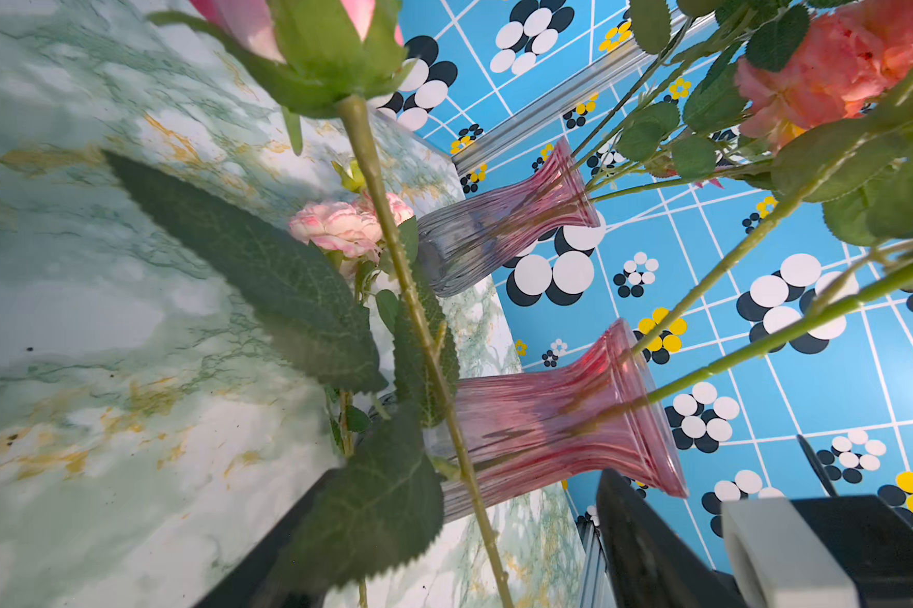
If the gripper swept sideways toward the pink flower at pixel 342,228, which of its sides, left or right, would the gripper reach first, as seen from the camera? right
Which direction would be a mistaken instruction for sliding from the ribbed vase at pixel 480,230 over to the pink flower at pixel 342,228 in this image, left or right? right
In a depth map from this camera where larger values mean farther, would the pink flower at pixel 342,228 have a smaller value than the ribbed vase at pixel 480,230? yes
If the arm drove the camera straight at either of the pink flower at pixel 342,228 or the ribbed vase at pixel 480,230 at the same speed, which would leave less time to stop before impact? the pink flower
